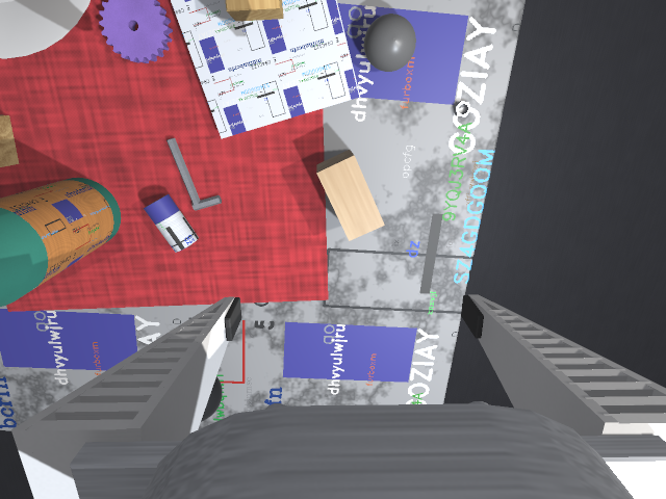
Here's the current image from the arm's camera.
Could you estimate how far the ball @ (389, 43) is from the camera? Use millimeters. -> 314 millimeters
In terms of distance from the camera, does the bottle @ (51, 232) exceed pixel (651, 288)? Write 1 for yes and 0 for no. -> 0
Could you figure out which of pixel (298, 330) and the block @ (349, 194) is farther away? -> pixel (298, 330)
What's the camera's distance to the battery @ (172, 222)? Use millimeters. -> 372 millimeters
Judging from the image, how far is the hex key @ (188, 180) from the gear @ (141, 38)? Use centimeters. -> 12.0 centimeters
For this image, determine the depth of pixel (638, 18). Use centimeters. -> 97.1 centimeters
